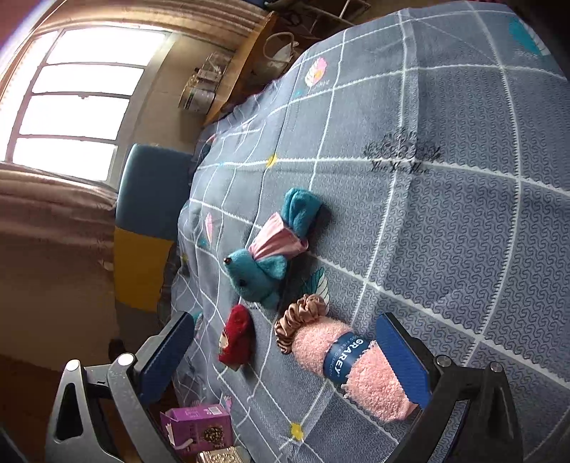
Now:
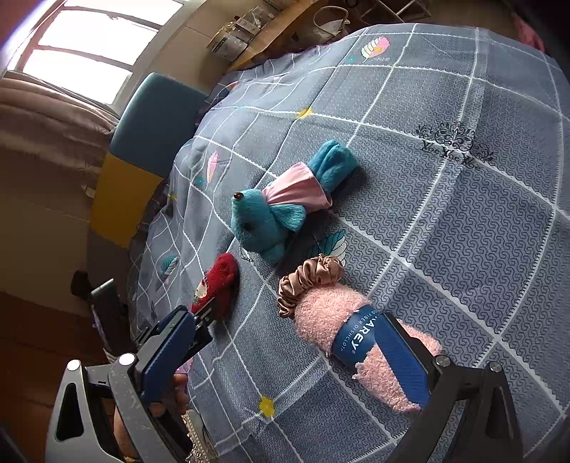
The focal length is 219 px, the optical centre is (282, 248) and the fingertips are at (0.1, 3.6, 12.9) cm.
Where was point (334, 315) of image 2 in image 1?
[318, 348]
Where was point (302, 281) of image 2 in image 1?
[290, 323]
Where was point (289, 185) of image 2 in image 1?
[267, 239]
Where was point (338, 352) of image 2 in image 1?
[329, 376]
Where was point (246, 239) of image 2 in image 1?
[244, 293]
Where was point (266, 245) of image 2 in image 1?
[263, 295]
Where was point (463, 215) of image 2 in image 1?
[421, 226]
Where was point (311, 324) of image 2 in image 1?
[304, 357]
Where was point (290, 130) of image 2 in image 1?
[263, 181]
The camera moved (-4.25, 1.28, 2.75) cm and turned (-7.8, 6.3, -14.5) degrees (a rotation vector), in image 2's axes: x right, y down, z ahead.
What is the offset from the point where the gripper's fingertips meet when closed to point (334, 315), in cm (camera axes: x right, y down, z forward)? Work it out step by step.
Same point in image 1: (318, 348)
Lens distortion: small
Corrected for the turn = (318, 348) rotated by (7.8, -6.3, 14.5) degrees = (272, 316)
Disparity in x = 272 − 334 = -62 px
Pixels from centre = 272 − 282 = -10 px
Depth = (focal length × move right − pixels from centre × move ahead) / disparity = (219 × (-4.25) − (-10) × 2.75) / (-62) = (-930.75 − (-27.5)) / (-62) = -903.25 / (-62) = 14.6 cm
Right of the camera ≈ 3.6 cm
Down from the camera ≈ 4.7 cm
Offset = (right, down, depth) − fingertips = (3.6, 4.7, 14.6) − (0.1, 3.6, 12.9) = (3.5, 1.1, 1.7) cm
Would the fingertips close on that exact spot? maybe
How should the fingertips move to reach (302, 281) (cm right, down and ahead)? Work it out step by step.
Same point in image 1: (290, 323)
Lens distortion: small
Corrected for the turn = (290, 323) rotated by (7.8, -6.3, 14.5) degrees = (251, 288)
Disparity in x = 251 − 302 = -51 px
Pixels from centre = 251 − 282 = -31 px
Depth = (focal length × move right − pixels from centre × move ahead) / disparity = (219 × (-4.25) − (-31) × 2.75) / (-51) = (-930.75 − (-85.25)) / (-51) = -845.5 / (-51) = 16.6 cm
Right of the camera = (x − centre x) × depth / focal length = (302 − 282) × 16.6 / 219 = 1.5 cm
Down from the camera = (y − centre y) × depth / focal length = (281 − 248) × 16.6 / 219 = 2.5 cm
Offset = (right, down, depth) − fingertips = (1.5, 2.5, 16.6) − (0.1, 3.6, 12.9) = (1.4, -1.1, 3.7) cm
Would the fingertips close on that exact spot? no
